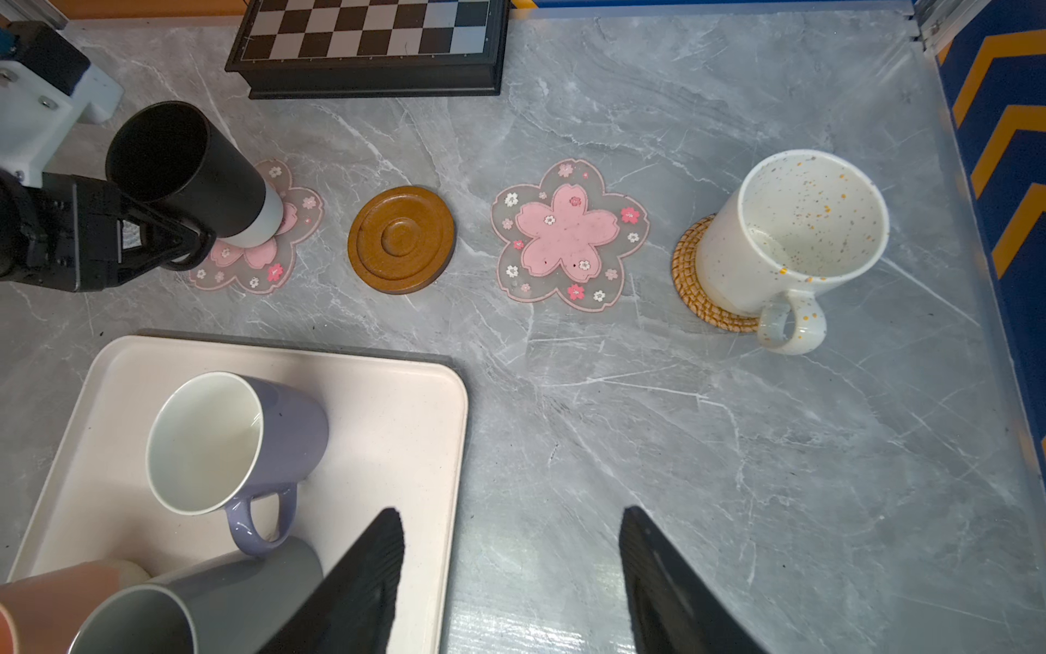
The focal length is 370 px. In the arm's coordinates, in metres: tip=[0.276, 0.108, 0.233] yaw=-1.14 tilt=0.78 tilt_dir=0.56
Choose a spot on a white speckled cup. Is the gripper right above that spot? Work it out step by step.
White speckled cup: pixel (793, 237)
Spot straight below the gripper: (540, 468)
Offset right in the picture ≈ 0.216 m
Offset up in the picture ≈ 0.169 m
Picture right, in the arm's axes = (cos(yaw), sin(yaw)) = (cos(-1.14), sin(-1.14)) = (0.418, -0.909)
Picture up, in the arm's axes = (-sin(yaw), cos(yaw)) = (0.909, 0.418)
Move = offset right × picture right + offset up × picture up = 0.216 × (0.418, -0.909) + 0.169 × (0.909, 0.418) = (0.244, -0.126) m
Goal = tip + move = (0.276, 0.108) + (0.244, -0.126) = (0.520, -0.018) m
Distance to move = √(0.244² + (-0.126)²) = 0.275 m
Lined up (within 0.02 m)? 0.275 ≥ 0.02, so no
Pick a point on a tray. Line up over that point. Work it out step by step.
Tray: pixel (396, 407)
Spot straight below the gripper: (540, 468)
Offset right in the picture ≈ -0.126 m
Offset up in the picture ≈ 0.047 m
Picture right, in the arm's axes = (cos(yaw), sin(yaw)) = (cos(-1.14), sin(-1.14)) = (0.418, -0.909)
Picture up, in the arm's axes = (-sin(yaw), cos(yaw)) = (0.909, 0.418)
Move = offset right × picture right + offset up × picture up = -0.126 × (0.418, -0.909) + 0.047 × (0.909, 0.418) = (-0.010, 0.134) m
Goal = tip + move = (0.276, 0.108) + (-0.010, 0.134) = (0.266, 0.242) m
Distance to move = √((-0.010)² + 0.134²) = 0.134 m
Lined up already (within 0.02 m)? 0.134 ≥ 0.02, so no
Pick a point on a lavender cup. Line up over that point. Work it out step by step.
Lavender cup: pixel (237, 442)
Spot straight below the gripper: (540, 468)
Offset right in the picture ≈ -0.254 m
Offset up in the picture ≈ 0.020 m
Picture right, in the arm's axes = (cos(yaw), sin(yaw)) = (cos(-1.14), sin(-1.14)) = (0.418, -0.909)
Picture up, in the arm's axes = (-sin(yaw), cos(yaw)) = (0.909, 0.418)
Move = offset right × picture right + offset up × picture up = -0.254 × (0.418, -0.909) + 0.020 × (0.909, 0.418) = (-0.088, 0.239) m
Goal = tip + move = (0.276, 0.108) + (-0.088, 0.239) = (0.188, 0.347) m
Distance to move = √((-0.088)² + 0.239²) = 0.255 m
Lined up already (within 0.02 m)? 0.255 ≥ 0.02, so no
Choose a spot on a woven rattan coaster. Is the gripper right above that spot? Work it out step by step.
Woven rattan coaster: pixel (688, 277)
Spot straight below the gripper: (540, 468)
Offset right in the picture ≈ 0.139 m
Offset up in the picture ≈ 0.151 m
Picture right, in the arm's axes = (cos(yaw), sin(yaw)) = (cos(-1.14), sin(-1.14)) = (0.418, -0.909)
Picture up, in the arm's axes = (-sin(yaw), cos(yaw)) = (0.909, 0.418)
Move = offset right × picture right + offset up × picture up = 0.139 × (0.418, -0.909) + 0.151 × (0.909, 0.418) = (0.195, -0.063) m
Goal = tip + move = (0.276, 0.108) + (0.195, -0.063) = (0.471, 0.045) m
Distance to move = √(0.195² + (-0.063)²) = 0.205 m
Lined up (within 0.02 m)? 0.205 ≥ 0.02, so no
